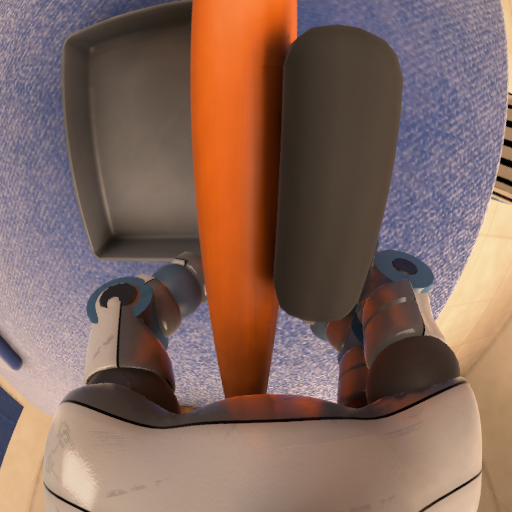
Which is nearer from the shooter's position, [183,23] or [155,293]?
[155,293]

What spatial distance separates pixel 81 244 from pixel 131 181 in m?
0.11

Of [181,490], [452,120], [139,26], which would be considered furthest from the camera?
[452,120]

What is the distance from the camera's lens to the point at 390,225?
22.1cm

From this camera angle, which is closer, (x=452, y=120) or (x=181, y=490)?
(x=181, y=490)

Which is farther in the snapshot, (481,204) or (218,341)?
(481,204)

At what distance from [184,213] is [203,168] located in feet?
0.63

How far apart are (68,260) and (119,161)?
6.03 inches

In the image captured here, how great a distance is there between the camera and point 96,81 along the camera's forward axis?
13.8cm

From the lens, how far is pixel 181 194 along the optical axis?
0.652 ft

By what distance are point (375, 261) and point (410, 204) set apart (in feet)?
0.61

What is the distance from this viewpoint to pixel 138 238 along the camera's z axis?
217 millimetres

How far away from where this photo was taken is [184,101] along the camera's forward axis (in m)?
0.16

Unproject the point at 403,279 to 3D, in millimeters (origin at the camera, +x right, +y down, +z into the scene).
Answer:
(45, 7, 64)

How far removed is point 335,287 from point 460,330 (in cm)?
249.1

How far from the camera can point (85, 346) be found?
0.33 meters

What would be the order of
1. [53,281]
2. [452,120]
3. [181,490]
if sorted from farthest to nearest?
[53,281] > [452,120] > [181,490]

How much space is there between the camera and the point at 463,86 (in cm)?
13.6

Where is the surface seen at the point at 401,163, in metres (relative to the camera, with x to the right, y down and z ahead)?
(0.135, -0.086, 0.187)

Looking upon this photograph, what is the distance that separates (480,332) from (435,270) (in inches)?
103.20

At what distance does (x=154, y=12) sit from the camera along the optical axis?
9.4cm

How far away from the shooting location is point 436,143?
17.3 cm

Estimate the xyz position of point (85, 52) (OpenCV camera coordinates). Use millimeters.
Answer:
(-144, -171, 116)
